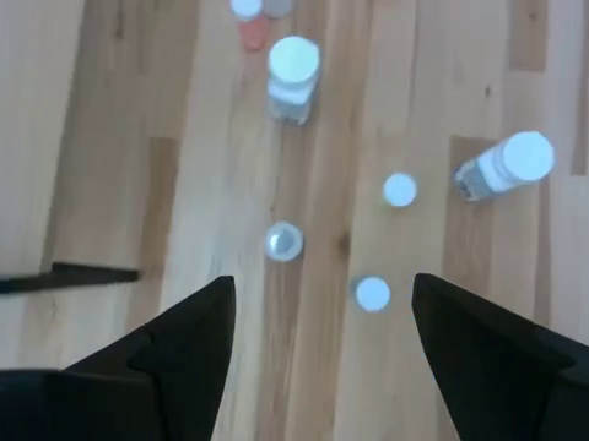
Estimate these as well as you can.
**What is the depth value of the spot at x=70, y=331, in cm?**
about 37.1 cm

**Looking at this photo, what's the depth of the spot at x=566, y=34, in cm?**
about 40.5 cm

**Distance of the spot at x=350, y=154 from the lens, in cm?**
about 39.1 cm

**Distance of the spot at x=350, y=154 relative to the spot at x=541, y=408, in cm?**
about 34.5 cm

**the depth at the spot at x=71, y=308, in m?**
about 0.373 m

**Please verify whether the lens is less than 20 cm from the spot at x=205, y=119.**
no

